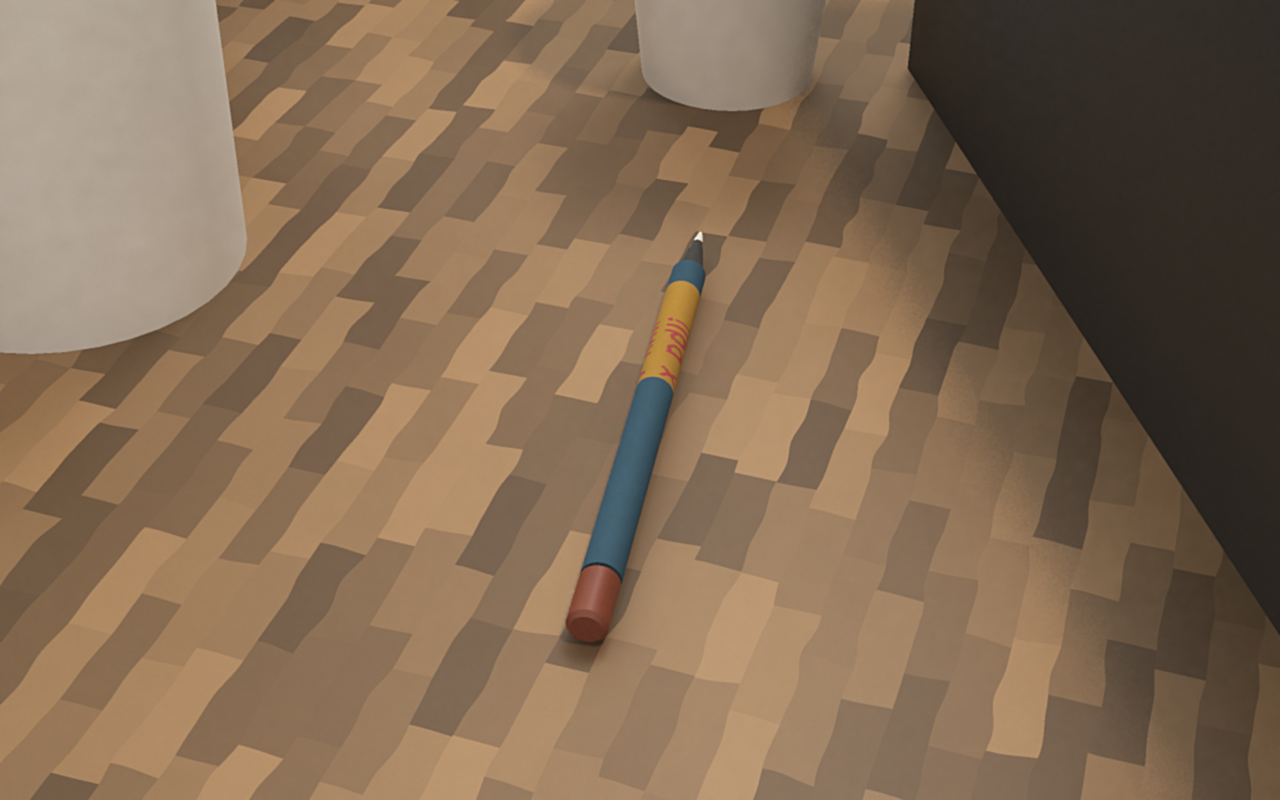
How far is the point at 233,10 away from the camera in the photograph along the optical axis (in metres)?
0.58

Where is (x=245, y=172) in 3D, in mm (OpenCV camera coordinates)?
(-105, -61, 499)

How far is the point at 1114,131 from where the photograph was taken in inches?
16.23

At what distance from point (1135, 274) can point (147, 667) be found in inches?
8.74

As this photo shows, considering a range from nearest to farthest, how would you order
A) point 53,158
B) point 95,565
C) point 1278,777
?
1. point 1278,777
2. point 95,565
3. point 53,158

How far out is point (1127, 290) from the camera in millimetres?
414

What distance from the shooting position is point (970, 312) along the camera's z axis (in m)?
0.45

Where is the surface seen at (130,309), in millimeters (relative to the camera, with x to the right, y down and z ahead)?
(-117, -21, 432)

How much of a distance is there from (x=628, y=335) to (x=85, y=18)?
0.14 meters

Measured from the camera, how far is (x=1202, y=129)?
37.1cm

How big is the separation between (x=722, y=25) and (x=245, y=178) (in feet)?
0.44

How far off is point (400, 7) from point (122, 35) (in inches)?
7.64

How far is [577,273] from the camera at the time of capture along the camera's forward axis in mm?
461

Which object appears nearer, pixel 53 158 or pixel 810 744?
pixel 810 744

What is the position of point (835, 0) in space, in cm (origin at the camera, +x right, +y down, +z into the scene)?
(6.2, -12.6, 59.1)

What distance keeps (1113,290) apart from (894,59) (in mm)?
160

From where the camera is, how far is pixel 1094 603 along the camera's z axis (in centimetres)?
36.7

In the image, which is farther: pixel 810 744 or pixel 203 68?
pixel 203 68

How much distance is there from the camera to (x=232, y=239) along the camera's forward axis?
0.45 meters

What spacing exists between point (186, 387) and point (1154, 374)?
21.3 centimetres

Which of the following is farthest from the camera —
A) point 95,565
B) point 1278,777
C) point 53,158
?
point 53,158

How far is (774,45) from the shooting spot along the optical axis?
519mm
